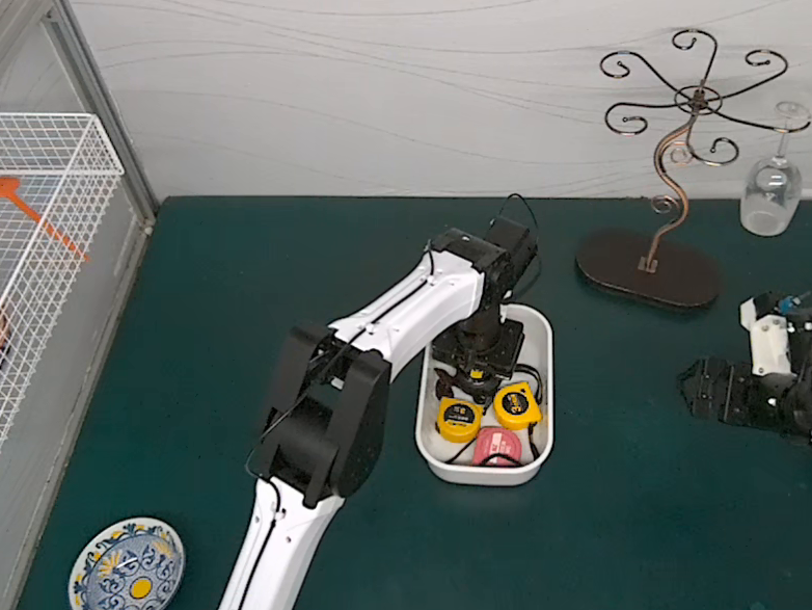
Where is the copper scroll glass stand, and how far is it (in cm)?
(621, 263), 113.6 cm
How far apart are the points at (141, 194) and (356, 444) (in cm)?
79.3
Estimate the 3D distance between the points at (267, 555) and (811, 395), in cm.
51.1
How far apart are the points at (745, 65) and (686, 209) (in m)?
0.197
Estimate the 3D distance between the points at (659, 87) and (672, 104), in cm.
4.1
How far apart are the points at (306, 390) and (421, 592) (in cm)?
31.8
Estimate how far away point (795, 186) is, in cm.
93.4
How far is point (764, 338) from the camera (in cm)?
80.1
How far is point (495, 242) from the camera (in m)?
0.859
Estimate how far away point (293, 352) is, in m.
0.618
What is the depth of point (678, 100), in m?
0.911
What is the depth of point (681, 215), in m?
1.033
